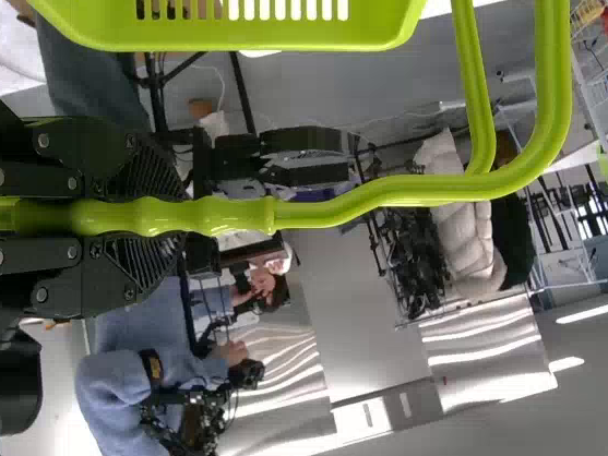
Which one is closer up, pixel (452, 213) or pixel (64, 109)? Pixel (64, 109)
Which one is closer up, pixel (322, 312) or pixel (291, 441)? Pixel (291, 441)
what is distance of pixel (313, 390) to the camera 3.71m
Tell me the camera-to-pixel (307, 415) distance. 3.68m
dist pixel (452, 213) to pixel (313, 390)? 1.89m
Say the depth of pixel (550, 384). 3.63m
